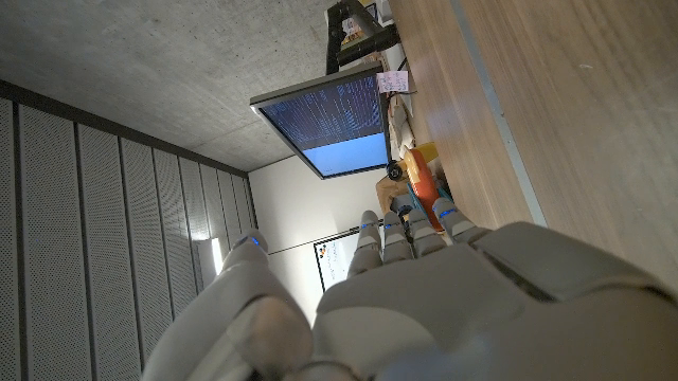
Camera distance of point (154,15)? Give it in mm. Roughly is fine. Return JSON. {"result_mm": 966}
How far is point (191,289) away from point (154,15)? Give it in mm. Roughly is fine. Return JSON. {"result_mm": 1392}
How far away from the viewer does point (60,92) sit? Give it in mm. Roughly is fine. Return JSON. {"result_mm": 1181}
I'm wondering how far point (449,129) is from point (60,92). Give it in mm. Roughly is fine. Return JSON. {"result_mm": 1815}
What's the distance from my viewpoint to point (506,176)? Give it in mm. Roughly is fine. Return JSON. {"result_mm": 258}
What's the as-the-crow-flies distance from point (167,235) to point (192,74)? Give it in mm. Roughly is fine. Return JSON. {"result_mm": 938}
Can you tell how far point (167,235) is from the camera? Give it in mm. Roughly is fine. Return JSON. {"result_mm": 1539}
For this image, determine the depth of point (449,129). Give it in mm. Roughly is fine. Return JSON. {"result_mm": 394}
